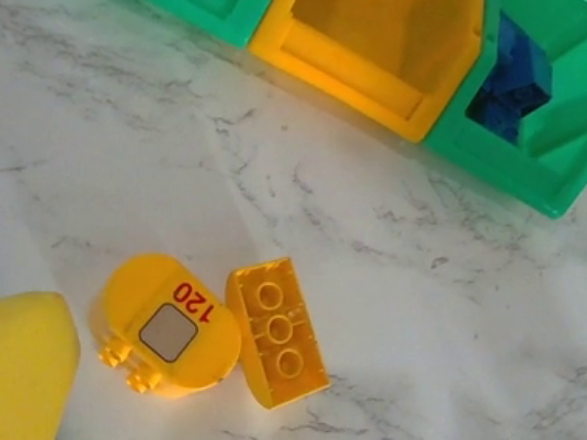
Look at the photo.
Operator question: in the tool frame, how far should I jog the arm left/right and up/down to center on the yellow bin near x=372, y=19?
left: 0.8 cm; down: 6.9 cm
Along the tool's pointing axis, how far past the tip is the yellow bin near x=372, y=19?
35.9 cm
